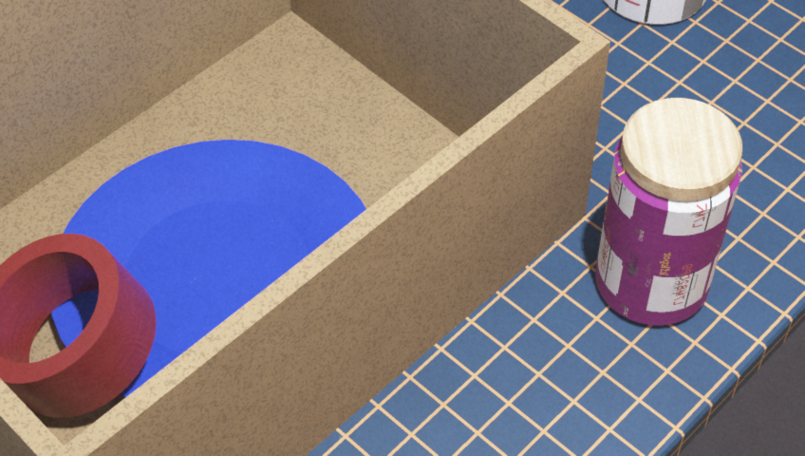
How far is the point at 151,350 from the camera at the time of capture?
2.958 feet

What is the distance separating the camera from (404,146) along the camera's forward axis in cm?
100.7

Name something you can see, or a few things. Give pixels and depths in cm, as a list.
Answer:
- jar (667, 210): 81.6 cm

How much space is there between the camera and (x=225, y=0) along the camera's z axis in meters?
1.02

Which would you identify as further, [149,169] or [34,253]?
[149,169]

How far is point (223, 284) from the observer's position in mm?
934

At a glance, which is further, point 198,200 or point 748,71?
point 748,71

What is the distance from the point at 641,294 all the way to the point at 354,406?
0.19m

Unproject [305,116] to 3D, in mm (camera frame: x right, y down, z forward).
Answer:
(-70, -81, 1025)

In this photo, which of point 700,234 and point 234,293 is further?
point 234,293

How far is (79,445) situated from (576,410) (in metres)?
0.33

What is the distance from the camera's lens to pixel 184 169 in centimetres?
98.3

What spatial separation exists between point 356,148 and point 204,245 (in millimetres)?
132

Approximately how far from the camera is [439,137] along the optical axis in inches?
39.83

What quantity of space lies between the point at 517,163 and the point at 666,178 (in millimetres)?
90

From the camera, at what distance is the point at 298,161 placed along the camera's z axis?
0.98 m

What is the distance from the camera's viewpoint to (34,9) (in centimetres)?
89.1

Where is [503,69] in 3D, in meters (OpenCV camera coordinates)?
(0.065, -0.102, 0.916)
